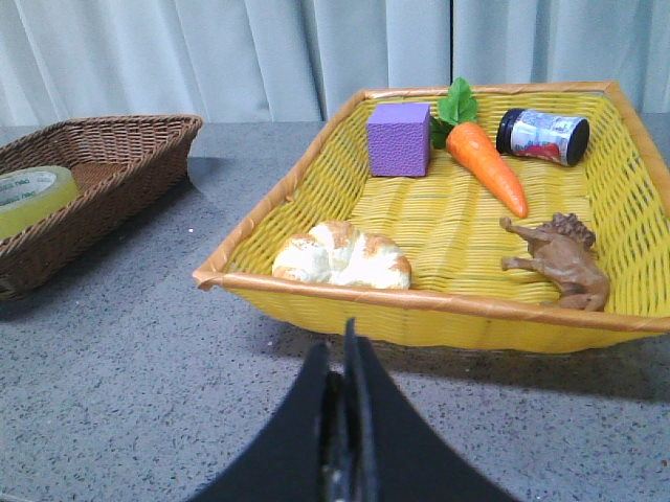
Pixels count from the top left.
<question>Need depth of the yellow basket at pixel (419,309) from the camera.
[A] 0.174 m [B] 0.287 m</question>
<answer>B</answer>
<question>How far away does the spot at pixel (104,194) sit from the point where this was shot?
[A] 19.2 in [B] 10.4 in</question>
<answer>A</answer>
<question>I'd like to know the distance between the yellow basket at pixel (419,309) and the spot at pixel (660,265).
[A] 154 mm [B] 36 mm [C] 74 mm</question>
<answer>A</answer>
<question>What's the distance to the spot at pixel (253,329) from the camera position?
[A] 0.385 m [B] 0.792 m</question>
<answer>A</answer>
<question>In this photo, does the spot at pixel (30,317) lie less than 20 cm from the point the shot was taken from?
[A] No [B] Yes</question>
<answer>A</answer>
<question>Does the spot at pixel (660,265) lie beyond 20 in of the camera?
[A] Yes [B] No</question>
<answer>B</answer>
